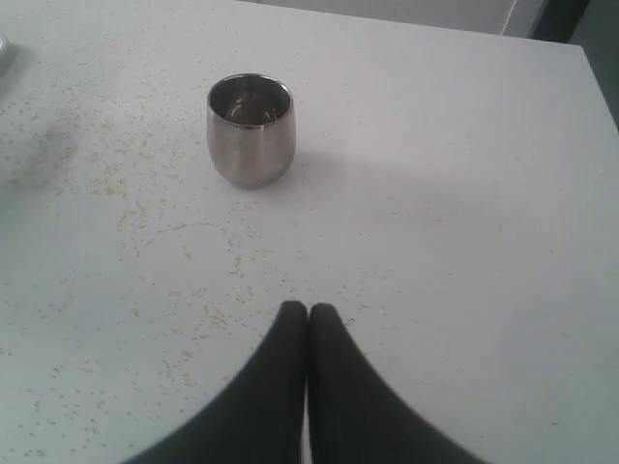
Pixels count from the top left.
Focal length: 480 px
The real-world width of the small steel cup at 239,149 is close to 70 millimeters.
